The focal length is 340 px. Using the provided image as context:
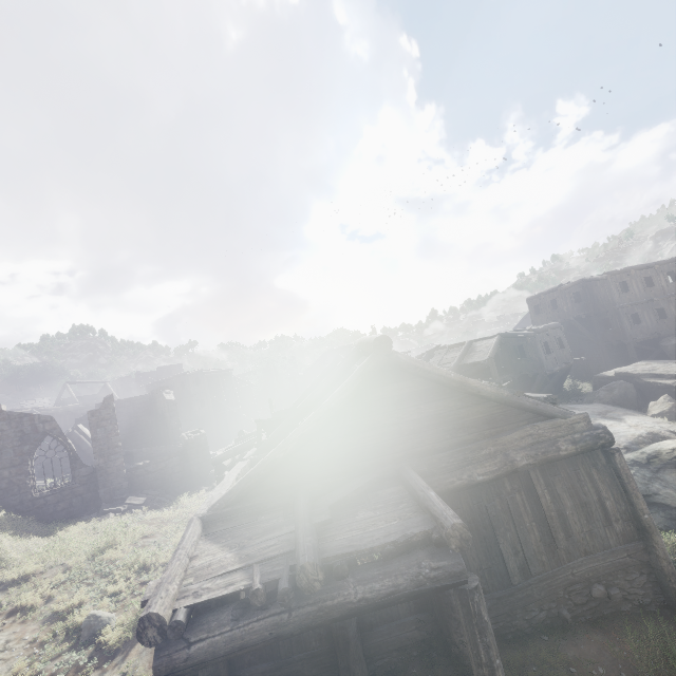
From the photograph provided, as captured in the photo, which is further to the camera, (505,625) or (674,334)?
(674,334)

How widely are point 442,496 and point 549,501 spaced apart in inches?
91.9

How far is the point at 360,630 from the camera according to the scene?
6688mm

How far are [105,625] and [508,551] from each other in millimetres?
10186

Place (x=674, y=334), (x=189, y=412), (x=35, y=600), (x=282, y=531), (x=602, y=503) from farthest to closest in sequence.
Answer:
(x=189, y=412)
(x=674, y=334)
(x=35, y=600)
(x=602, y=503)
(x=282, y=531)

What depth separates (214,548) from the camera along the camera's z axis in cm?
600

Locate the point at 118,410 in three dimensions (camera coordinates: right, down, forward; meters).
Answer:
(-23.42, 7.73, 36.12)

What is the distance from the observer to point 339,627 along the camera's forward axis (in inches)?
252

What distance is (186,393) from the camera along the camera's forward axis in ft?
137

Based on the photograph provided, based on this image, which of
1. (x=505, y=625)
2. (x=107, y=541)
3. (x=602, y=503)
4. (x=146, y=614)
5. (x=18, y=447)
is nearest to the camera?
(x=146, y=614)

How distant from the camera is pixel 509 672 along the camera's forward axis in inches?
243

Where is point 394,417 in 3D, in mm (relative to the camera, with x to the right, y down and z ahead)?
(1255, 1771, 7508)

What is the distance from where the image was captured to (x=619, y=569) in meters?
7.26

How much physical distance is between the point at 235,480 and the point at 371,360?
16.8 ft

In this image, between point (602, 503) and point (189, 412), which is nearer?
point (602, 503)

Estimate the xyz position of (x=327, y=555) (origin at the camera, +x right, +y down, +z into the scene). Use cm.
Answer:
(-15, 332, 518)

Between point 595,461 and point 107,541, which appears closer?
point 595,461

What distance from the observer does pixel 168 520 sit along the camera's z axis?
15914 mm

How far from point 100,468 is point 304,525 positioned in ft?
61.3

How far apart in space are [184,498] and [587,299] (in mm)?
34385

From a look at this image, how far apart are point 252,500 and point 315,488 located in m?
1.32

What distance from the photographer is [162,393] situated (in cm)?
2950

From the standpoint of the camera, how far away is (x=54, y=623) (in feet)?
30.6
